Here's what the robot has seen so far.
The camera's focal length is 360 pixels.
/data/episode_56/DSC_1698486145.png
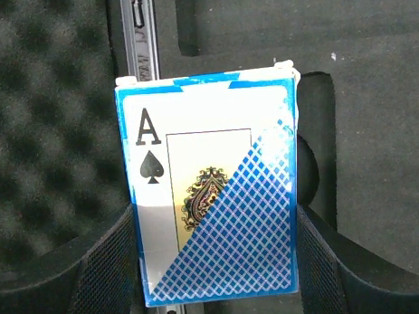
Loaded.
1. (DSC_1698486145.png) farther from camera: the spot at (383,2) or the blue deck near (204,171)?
the spot at (383,2)
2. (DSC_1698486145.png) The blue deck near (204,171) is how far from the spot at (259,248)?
3.5 cm
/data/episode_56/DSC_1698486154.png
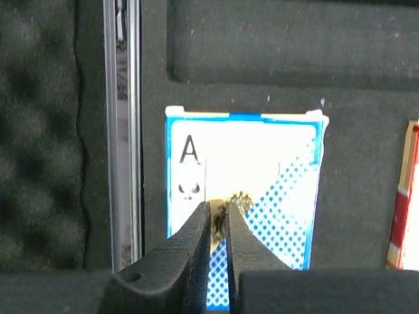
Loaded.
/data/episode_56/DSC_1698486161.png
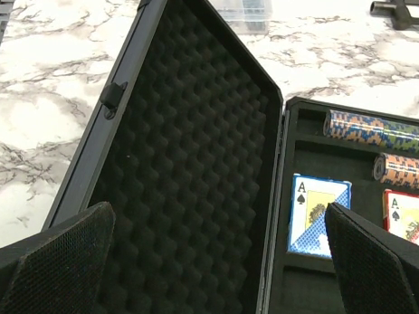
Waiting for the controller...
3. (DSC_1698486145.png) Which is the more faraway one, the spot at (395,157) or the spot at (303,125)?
the spot at (303,125)
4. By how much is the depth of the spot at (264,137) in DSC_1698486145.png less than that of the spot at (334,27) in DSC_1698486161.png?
48.7 cm
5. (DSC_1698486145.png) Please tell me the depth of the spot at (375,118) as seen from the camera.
13.7 cm
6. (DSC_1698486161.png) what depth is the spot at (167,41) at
33.8 cm
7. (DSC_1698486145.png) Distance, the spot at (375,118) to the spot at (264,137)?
4.9 cm
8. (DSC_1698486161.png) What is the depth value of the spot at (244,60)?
42.4 cm
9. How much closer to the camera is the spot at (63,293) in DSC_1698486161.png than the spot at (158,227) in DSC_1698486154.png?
5.4 cm
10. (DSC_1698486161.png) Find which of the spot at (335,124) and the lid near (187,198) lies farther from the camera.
the spot at (335,124)
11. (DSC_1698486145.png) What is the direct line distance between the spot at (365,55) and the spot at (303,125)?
3.9 cm
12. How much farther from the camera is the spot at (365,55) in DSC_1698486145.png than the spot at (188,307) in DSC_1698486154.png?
4.3 cm
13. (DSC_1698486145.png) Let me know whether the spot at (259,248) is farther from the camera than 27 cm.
no
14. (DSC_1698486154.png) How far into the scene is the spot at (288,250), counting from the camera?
15.6 cm
